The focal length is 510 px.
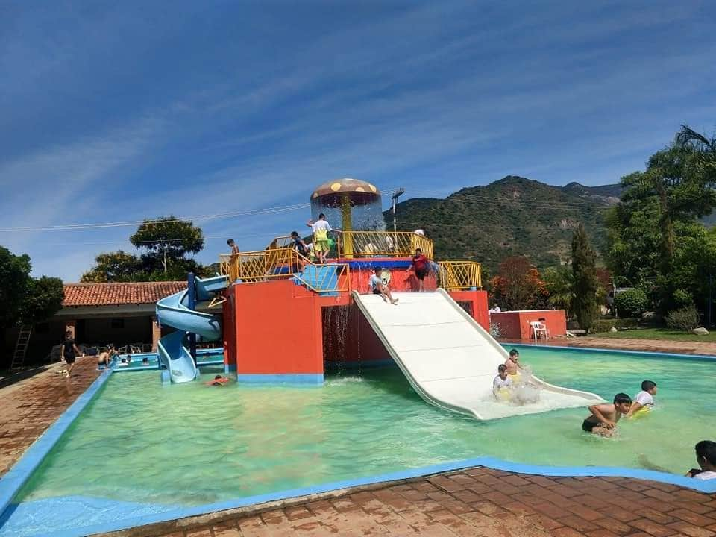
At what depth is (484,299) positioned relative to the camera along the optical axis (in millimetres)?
16484

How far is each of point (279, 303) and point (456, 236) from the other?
52.1 metres

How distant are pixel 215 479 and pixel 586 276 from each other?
22.7m

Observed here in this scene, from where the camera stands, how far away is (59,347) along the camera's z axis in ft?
76.0

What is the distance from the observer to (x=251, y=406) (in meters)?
11.2

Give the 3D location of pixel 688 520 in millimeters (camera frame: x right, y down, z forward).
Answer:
(2573, 1964, 3945)

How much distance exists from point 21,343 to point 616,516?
2681 cm

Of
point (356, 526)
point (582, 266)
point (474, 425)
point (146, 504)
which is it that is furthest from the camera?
point (582, 266)

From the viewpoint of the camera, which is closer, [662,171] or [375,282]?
[375,282]

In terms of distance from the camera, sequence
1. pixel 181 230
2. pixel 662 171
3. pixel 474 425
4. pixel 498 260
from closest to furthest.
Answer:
pixel 474 425 → pixel 662 171 → pixel 181 230 → pixel 498 260

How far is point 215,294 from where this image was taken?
60.2 feet

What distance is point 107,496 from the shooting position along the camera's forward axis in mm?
6098

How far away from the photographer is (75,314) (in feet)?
83.1

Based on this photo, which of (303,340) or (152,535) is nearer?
(152,535)

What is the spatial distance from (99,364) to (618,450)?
1758cm

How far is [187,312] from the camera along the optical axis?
51.6 feet

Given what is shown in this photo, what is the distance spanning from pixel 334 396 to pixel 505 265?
79.8ft

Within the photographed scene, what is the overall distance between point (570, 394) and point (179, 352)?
1205 cm

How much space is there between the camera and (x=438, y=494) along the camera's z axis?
4812mm

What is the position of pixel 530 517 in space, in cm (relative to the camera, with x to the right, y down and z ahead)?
(142, 206, 418)

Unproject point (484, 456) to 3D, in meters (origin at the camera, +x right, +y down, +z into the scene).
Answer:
(1.70, 2.52, 6.81)

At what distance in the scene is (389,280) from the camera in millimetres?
14891

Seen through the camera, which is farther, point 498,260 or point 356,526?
point 498,260
